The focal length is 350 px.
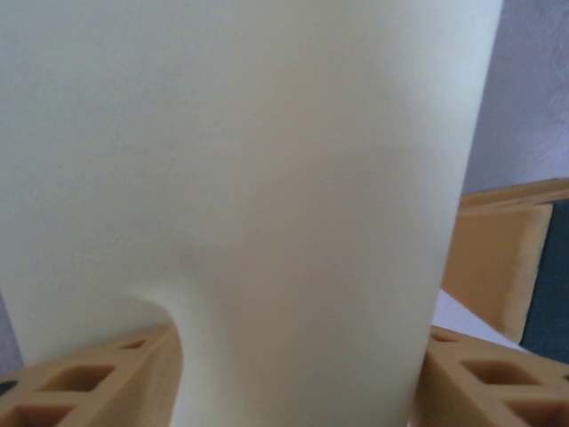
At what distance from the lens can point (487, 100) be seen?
5.92 inches

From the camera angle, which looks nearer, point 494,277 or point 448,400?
point 448,400

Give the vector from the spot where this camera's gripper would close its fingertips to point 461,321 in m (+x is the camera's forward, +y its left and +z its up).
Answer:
(0.090, -0.096, -0.025)

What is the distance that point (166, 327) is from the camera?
87 millimetres

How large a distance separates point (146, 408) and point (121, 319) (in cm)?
2.1

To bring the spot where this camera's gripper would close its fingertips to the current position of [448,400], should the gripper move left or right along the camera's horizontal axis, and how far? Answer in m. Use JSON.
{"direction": "right", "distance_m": 0.031}

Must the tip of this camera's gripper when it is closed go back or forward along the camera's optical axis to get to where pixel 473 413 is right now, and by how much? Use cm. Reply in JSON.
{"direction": "back", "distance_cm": 3.7}

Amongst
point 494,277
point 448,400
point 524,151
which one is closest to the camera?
point 448,400

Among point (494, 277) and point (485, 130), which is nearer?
point (494, 277)

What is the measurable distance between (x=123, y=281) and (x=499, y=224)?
0.307 ft

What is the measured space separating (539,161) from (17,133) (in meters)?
0.232

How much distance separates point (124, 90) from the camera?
0.072 meters

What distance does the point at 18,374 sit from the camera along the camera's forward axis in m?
0.068

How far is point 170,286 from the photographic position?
0.274 ft

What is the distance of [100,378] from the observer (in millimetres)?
73

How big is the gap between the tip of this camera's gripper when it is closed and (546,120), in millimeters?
188

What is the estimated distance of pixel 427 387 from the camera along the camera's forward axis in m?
0.073

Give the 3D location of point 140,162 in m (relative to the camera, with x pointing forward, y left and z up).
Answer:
(0.077, 0.031, 0.011)

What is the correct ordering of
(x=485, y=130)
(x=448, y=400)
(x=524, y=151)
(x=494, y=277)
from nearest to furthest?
(x=448, y=400)
(x=494, y=277)
(x=485, y=130)
(x=524, y=151)

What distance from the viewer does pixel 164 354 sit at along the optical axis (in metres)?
0.083

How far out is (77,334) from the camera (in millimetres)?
79

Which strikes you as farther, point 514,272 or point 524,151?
point 524,151

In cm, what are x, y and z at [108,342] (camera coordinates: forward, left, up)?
(8.2, 4.1, -3.1)

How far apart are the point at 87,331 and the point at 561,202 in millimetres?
114

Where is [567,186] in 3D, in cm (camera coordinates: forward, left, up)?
(12.3, -10.3, 0.9)

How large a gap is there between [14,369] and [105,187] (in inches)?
1.85

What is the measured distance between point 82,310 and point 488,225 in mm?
102
